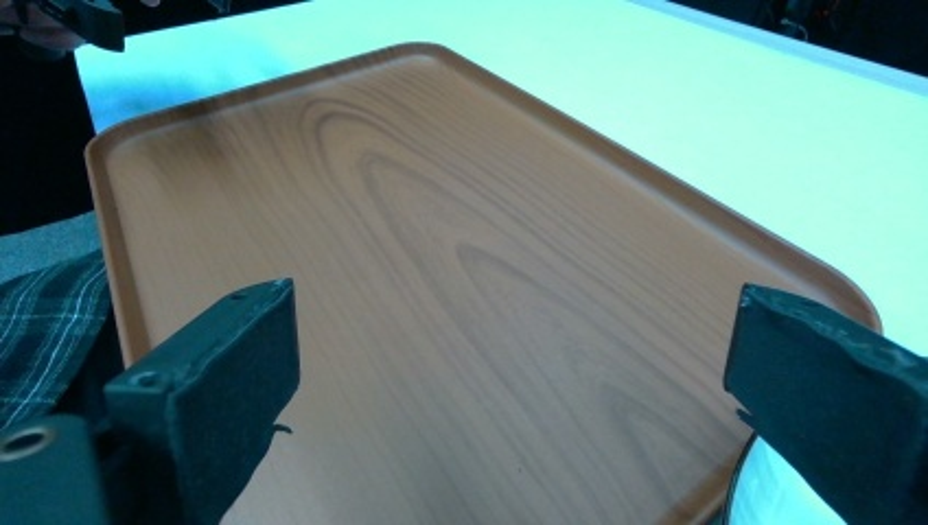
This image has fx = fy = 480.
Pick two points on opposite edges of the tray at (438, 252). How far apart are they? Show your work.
Real span ≈ 33.0 cm
Edge pixels: (112, 284), (850, 284)
Span in the image = 850 - 112 = 738 px
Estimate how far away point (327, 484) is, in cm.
16.0
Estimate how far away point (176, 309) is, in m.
0.219
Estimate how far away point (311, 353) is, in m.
0.199
